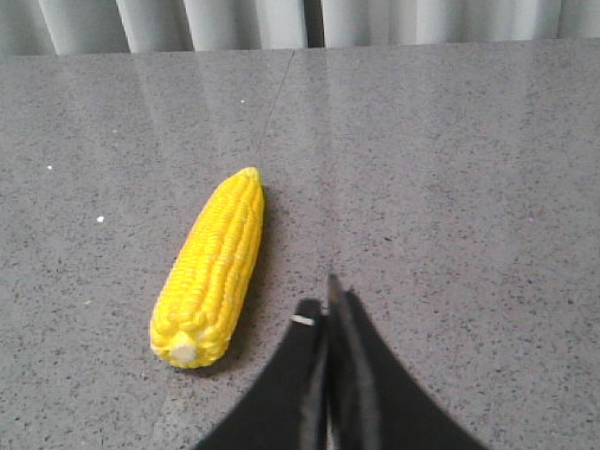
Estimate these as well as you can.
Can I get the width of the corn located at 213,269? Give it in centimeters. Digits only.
4.6
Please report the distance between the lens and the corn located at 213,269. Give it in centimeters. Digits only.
34.5
